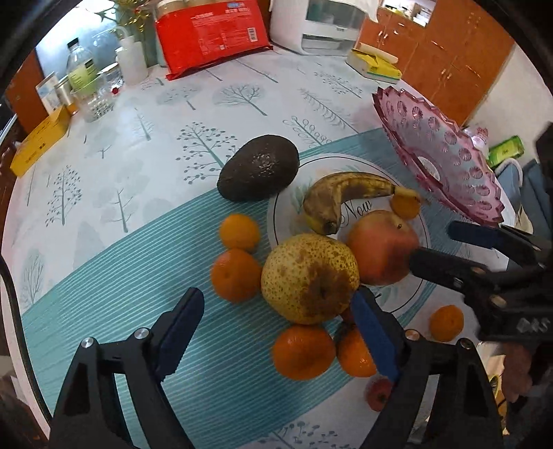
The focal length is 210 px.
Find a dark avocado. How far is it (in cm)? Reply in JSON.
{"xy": [263, 167], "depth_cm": 17.7}
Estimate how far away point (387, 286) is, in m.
0.19
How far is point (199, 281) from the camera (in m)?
0.17
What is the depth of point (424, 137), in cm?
29.1
